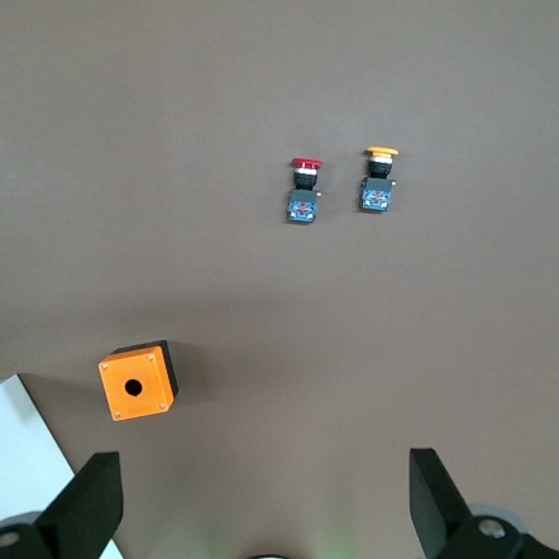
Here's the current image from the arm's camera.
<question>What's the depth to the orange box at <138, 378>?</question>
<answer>about 60.0 cm</answer>
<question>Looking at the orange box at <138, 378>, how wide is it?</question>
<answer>about 8.6 cm</answer>
